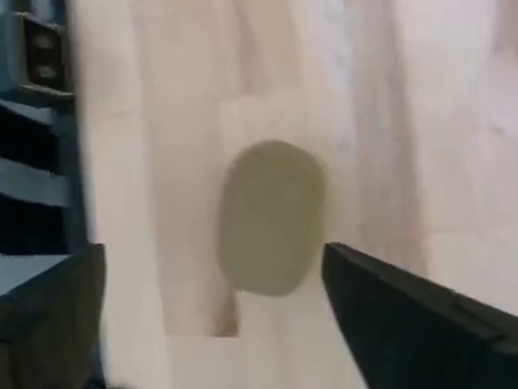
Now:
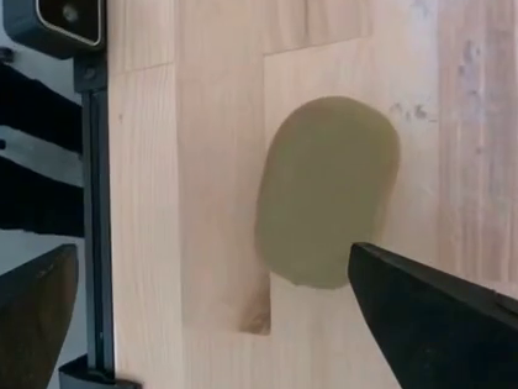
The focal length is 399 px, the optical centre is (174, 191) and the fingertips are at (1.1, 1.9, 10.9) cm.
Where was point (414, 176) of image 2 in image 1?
[341, 198]
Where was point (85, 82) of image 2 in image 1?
[61, 125]
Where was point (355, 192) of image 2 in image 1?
[294, 217]
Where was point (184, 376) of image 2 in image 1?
[169, 379]
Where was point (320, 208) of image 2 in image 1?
[268, 231]
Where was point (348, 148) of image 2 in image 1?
[286, 184]
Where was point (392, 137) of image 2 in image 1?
[321, 170]
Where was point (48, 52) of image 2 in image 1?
[28, 104]
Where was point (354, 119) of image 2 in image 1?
[291, 158]
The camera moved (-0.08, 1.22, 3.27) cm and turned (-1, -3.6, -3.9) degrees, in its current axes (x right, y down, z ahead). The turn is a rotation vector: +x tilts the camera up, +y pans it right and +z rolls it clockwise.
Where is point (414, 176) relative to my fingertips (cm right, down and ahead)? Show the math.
In image 1: (341, 198)
Lens distortion: small
Without the rotation = (341, 198) rotated by (1, 3.6, 3.9) degrees = (371, 204)
Parallax in x = 371 - 414 = -43 px
Pixels from centre = 371 - 174 = 197 px
Depth = (focal length * move right - pixels from centre * move ahead) / parallax = (399 * (-0.08) - 197 * 3.27) / (-43) = (-31.92 - 644.19) / (-43) = -676.11 / (-43) = 15.7 cm
Right of the camera = (x - centre x) * depth / focal length = (414 - 174) * 15.7 / 399 = 9.4 cm
Down from the camera = (y - centre y) * depth / focal length = (176 - 191) * 15.7 / 399 = -0.6 cm
Offset = (right, down, depth) - fingertips = (9.4, -0.6, 15.7) - (1.1, 1.9, 10.9) = (8.3, -2.5, 4.8) cm
Would closing now pinch that exact spot? no
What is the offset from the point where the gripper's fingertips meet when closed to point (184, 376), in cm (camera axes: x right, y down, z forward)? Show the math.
In image 1: (169, 379)
Lens distortion: small
Without the rotation = (169, 379) rotated by (1, 3.6, 3.9) degrees = (182, 371)
Parallax in y = 371 - 376 = -5 px, too small to triangulate
Estimated depth ~ 21.0 cm
Right of the camera = (x - centre x) * depth / focal length = (184 - 174) * 21.0 / 399 = 0.5 cm
Down from the camera = (y - centre y) * depth / focal length = (376 - 191) * 21.0 / 399 = 9.7 cm
Offset = (right, down, depth) - fingertips = (0.5, 9.7, 21.0) - (1.1, 1.9, 10.9) = (-0.6, 7.8, 10.1) cm
Would closing now pinch that exact spot? no
